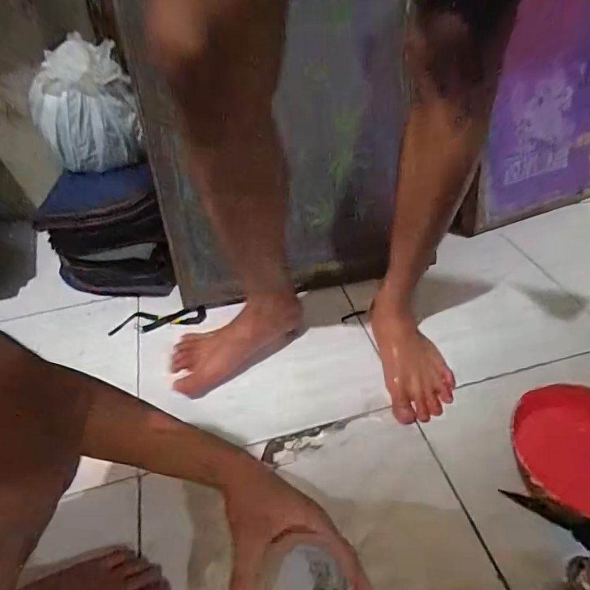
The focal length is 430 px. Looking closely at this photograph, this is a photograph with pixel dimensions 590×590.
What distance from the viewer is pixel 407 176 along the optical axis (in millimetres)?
516

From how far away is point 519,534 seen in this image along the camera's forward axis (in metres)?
0.54

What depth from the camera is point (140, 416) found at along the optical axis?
1.336ft

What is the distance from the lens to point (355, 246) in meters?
0.81

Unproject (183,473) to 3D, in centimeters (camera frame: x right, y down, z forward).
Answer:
(-10.3, 16.5, 40.0)

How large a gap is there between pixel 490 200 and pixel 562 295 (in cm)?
24.4

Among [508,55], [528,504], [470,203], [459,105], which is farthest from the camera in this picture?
[470,203]

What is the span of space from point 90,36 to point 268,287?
0.63 metres

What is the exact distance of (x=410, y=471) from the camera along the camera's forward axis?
1.869 feet

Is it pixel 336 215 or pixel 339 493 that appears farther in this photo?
pixel 336 215

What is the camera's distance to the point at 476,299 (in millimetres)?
794

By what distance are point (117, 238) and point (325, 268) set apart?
0.40m

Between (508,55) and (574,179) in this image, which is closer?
(508,55)

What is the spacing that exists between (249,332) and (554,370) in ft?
1.62

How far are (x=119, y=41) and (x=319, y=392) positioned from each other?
2.364 ft

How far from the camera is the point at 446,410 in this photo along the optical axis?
2.108 feet

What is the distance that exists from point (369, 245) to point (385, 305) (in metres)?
0.17

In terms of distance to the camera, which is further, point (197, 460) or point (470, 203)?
point (470, 203)

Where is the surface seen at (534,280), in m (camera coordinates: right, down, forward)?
(0.445, -0.026, 0.801)

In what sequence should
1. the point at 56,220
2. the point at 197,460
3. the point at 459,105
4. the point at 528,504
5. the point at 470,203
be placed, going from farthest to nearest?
the point at 470,203
the point at 56,220
the point at 528,504
the point at 459,105
the point at 197,460

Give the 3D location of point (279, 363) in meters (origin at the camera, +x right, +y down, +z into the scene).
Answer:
(-0.026, 0.115, 0.729)

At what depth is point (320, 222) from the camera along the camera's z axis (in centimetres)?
75.2

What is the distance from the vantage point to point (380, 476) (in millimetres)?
561
